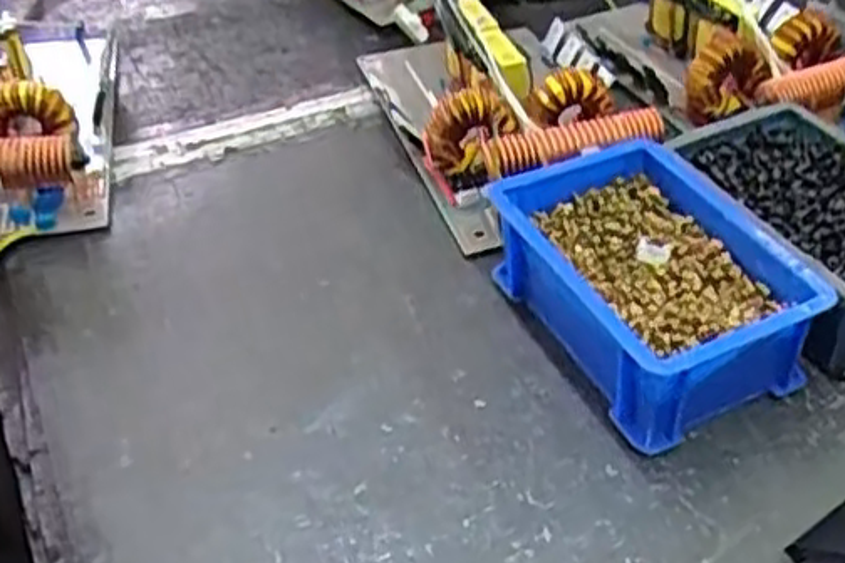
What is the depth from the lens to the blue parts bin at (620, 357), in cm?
46.9
